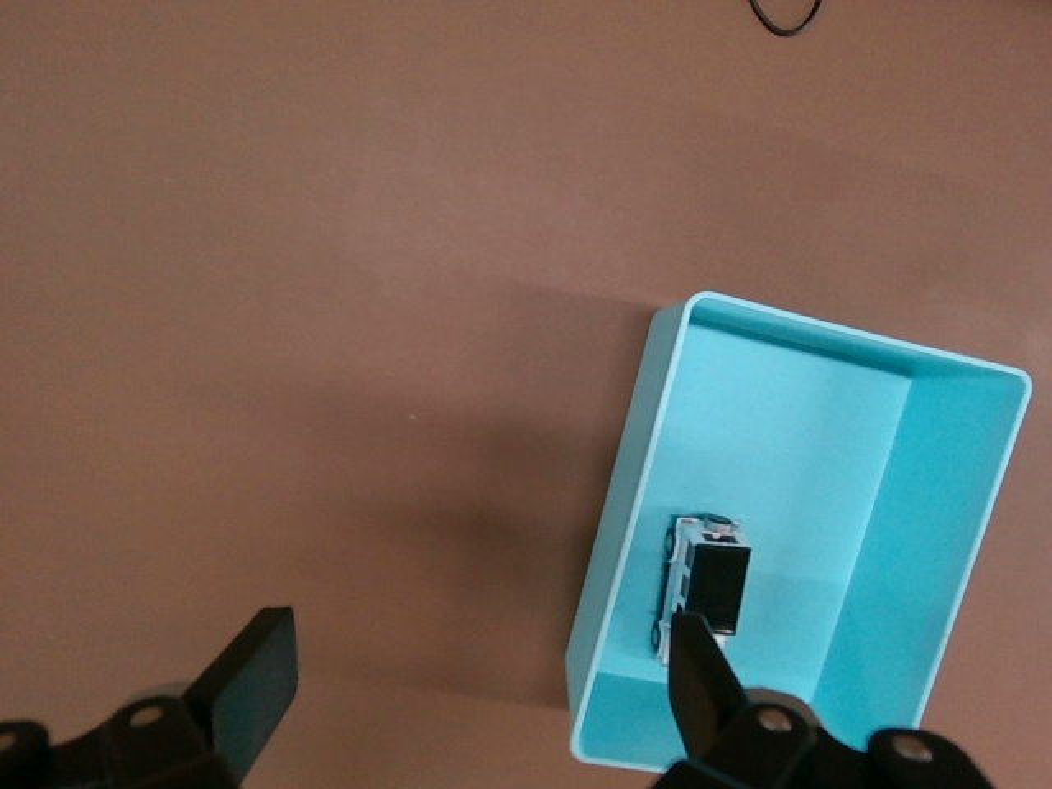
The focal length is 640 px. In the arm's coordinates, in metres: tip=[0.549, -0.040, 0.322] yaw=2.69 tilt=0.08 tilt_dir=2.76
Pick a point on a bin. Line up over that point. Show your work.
Bin: pixel (947, 493)
Spot straight below the gripper: (479, 429)
Offset right in the image ≈ 0.334 m
Offset up in the image ≈ -0.047 m
Image right, in the arm's axes = (cos(yaw), sin(yaw)) = (cos(2.69), sin(2.69)) = (-0.900, 0.436)
Image up, in the arm's axes = (-sin(yaw), cos(yaw)) = (-0.436, -0.900)
Move = offset right × image right + offset up × image up = 0.334 × (-0.900, 0.436) + (-0.047) × (-0.436, -0.900) = (-0.280, 0.188) m
Target = tip + move = (0.549, -0.040) + (-0.280, 0.188) = (0.269, 0.148) m
Distance to move = √((-0.280)² + 0.188²) = 0.337 m
Lined up before the move (within 0.02 m)? 0.337 ≥ 0.02, so no
